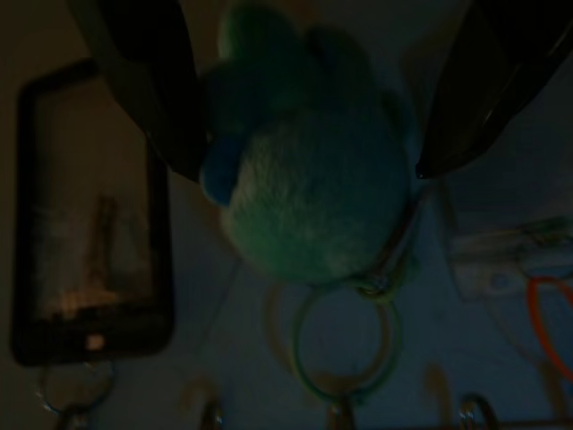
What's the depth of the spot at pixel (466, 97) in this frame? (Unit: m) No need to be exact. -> Maybe 0.08m.
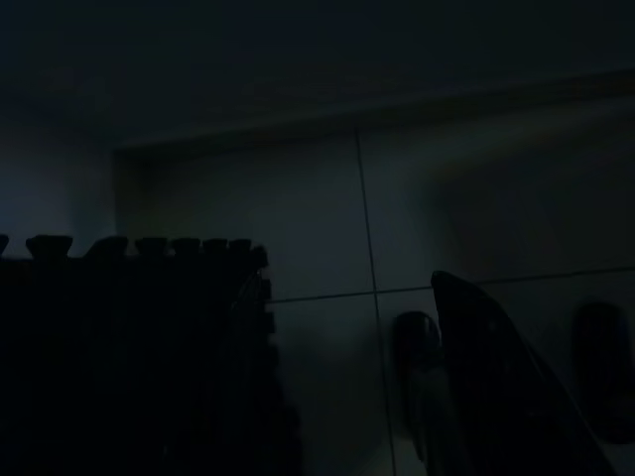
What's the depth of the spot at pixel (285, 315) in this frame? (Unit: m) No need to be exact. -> Maybe 0.68m.
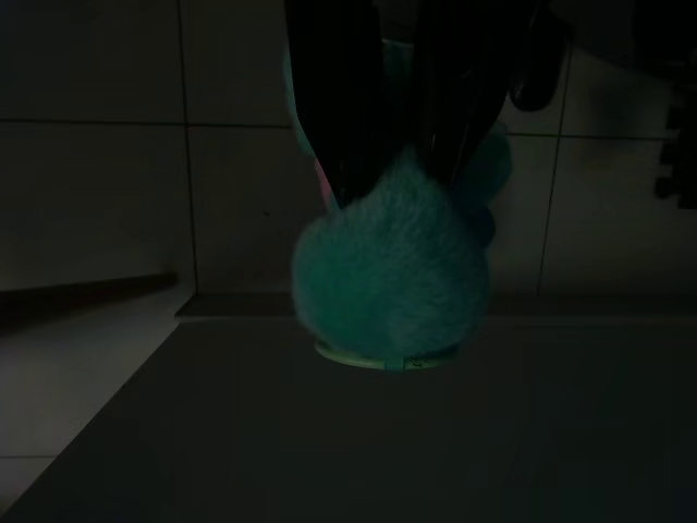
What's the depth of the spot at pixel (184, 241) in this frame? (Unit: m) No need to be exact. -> Maybe 0.70m.
